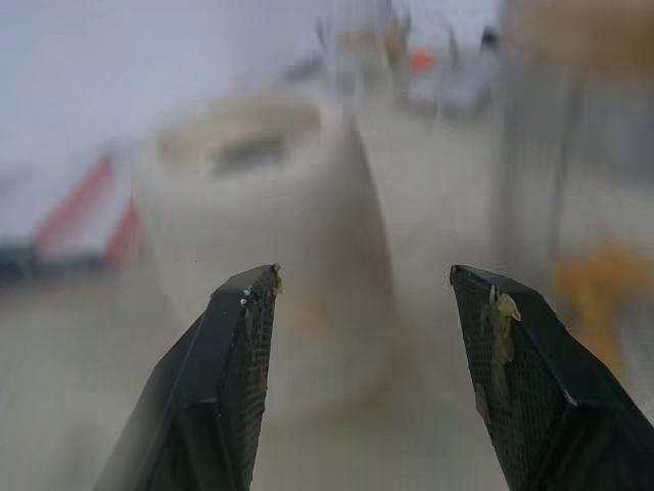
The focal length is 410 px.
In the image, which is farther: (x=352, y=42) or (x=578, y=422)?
(x=352, y=42)

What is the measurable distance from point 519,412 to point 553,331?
0.60 inches

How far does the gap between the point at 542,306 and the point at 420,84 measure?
1.682 feet

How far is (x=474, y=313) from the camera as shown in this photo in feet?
0.290

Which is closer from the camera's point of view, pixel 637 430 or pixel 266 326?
pixel 637 430

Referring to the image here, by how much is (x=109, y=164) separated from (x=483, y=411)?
45.4 cm

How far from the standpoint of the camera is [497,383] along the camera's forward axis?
7.7 cm

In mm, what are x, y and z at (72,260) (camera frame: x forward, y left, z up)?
(327, 206, -11)

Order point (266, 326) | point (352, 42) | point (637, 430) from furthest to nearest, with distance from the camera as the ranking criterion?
point (352, 42), point (266, 326), point (637, 430)

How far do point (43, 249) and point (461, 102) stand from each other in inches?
17.94

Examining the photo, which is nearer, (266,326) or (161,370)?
(161,370)

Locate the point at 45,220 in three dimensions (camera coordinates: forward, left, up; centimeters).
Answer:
(34.6, 24.2, 2.3)

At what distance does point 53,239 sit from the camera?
1.099 ft

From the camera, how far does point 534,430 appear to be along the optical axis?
65 millimetres

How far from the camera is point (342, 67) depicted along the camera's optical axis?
0.523 metres

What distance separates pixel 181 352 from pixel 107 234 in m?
0.312

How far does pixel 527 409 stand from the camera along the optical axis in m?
0.067

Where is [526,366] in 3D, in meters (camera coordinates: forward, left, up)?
(0.066, -0.034, -0.020)

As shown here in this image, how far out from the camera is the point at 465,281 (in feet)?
0.310

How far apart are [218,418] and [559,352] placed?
0.054 meters

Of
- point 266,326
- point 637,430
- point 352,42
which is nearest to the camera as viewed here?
point 637,430

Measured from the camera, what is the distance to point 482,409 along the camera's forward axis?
83mm

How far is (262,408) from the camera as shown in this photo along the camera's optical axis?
0.083 m
